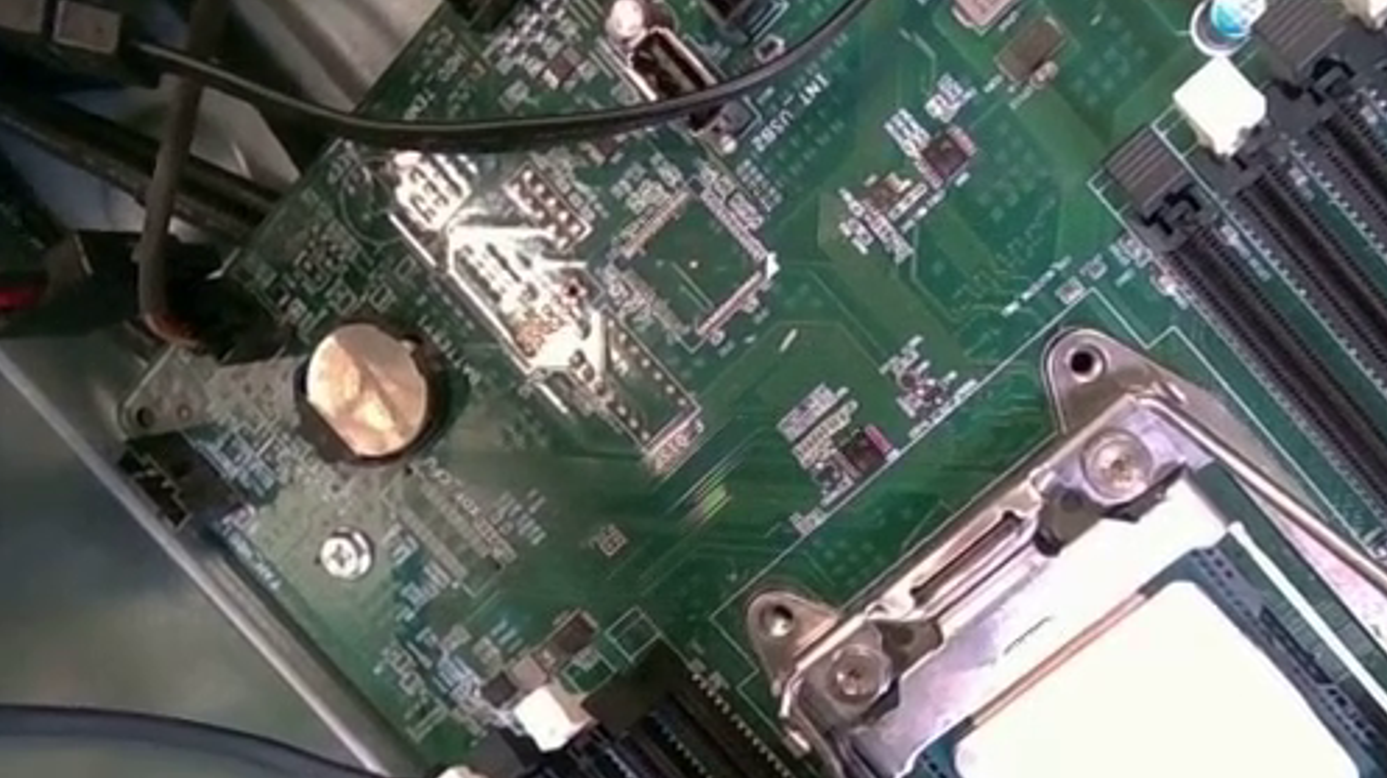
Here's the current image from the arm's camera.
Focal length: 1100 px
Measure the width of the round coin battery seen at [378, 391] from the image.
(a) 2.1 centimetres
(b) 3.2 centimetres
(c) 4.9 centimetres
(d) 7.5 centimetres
a
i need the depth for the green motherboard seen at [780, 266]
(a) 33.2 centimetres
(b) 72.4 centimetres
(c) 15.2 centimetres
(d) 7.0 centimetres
c
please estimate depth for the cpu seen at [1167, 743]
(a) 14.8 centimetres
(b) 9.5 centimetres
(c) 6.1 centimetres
a
